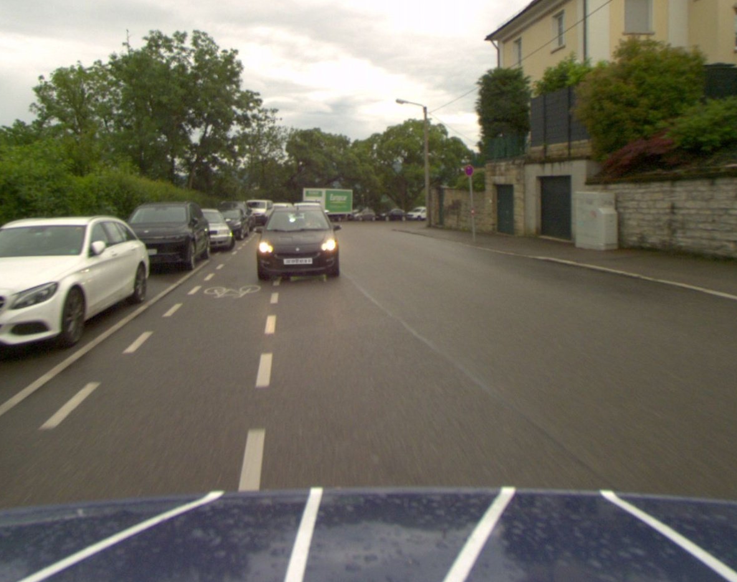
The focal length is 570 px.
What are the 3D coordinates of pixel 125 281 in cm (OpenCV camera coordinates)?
(-360, -15, 814)

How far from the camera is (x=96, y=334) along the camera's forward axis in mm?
7475

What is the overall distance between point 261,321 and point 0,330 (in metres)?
3.34

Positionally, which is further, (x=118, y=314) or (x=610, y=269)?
(x=610, y=269)

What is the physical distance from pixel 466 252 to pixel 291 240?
9.28 m

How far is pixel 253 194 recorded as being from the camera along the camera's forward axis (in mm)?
52333

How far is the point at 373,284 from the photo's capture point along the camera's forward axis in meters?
11.0

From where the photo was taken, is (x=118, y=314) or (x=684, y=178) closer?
(x=118, y=314)

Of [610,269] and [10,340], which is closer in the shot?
[10,340]

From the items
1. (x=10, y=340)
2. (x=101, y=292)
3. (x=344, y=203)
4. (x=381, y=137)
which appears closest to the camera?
(x=10, y=340)

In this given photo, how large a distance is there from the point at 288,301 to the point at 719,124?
34.5 feet

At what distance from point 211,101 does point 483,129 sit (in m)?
17.0

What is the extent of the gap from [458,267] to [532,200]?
876cm

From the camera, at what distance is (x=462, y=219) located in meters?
30.2

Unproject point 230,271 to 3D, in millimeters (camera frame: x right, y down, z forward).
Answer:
(-3460, -507, 13870)

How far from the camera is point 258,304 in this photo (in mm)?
9358

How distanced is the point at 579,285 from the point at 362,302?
177 inches

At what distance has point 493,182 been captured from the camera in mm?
25353

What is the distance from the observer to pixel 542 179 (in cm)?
2119

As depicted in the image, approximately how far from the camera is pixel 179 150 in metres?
35.0

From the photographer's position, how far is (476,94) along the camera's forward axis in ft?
85.9

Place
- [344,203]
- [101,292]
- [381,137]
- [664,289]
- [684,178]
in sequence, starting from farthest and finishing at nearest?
[381,137], [344,203], [684,178], [664,289], [101,292]

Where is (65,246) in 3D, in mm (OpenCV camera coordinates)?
(-4790, -698, 8546)
